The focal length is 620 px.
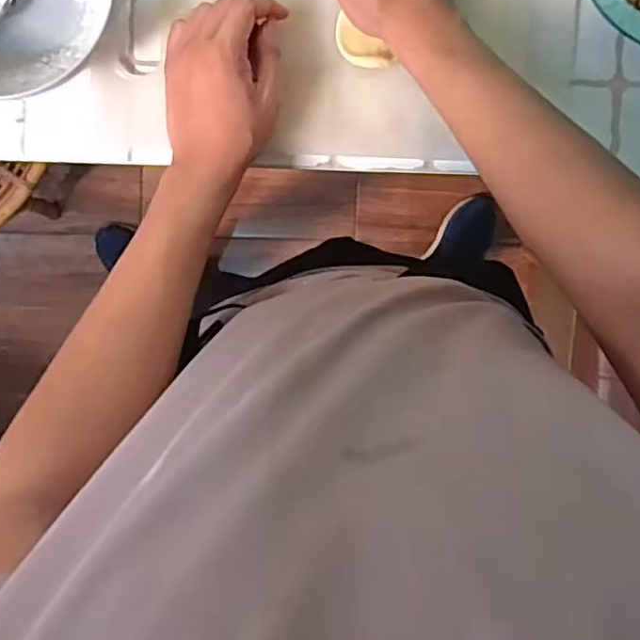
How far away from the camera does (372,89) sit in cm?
49.6

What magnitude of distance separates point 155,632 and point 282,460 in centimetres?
8.0

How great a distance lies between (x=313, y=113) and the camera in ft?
1.636

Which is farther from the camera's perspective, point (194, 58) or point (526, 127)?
point (194, 58)

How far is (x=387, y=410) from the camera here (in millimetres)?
309

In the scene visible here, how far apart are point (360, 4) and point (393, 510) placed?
35.7cm

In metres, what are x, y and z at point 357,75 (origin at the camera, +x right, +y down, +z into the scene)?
(0.031, -0.204, 0.491)

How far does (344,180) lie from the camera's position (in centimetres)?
136.7

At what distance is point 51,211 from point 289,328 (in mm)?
1173

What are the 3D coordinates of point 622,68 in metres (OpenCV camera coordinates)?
(0.268, -0.222, 0.510)

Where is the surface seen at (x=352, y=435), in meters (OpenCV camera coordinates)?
(0.015, 0.050, 0.297)

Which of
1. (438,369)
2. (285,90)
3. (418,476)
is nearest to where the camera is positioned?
(418,476)

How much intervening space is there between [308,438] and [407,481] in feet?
0.167

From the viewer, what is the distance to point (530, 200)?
376mm

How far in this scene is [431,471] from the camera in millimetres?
272

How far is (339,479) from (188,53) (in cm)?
32.4

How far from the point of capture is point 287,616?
0.755ft

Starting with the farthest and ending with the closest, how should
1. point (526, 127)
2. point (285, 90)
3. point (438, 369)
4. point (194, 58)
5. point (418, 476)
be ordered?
point (285, 90) > point (194, 58) > point (526, 127) > point (438, 369) > point (418, 476)

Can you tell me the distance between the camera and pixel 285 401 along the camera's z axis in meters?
0.320

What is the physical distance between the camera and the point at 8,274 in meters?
1.405

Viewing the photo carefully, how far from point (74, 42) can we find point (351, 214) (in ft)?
3.225

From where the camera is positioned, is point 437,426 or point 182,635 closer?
point 182,635

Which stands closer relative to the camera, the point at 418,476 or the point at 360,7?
the point at 418,476
